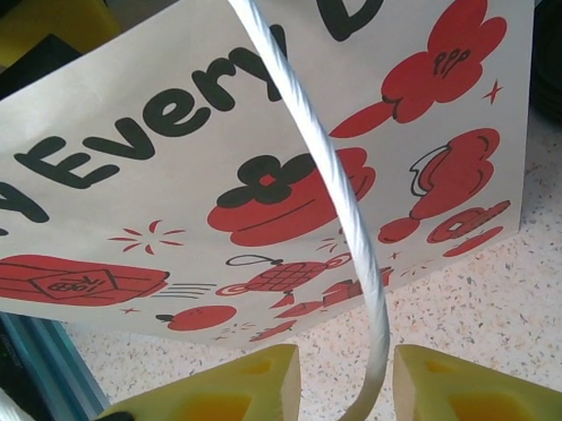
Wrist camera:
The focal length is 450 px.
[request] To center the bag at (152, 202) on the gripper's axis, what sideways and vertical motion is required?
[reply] 5.3 centimetres to the left, 1.8 centimetres up.
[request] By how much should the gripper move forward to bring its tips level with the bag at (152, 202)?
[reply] 4.2 centimetres.
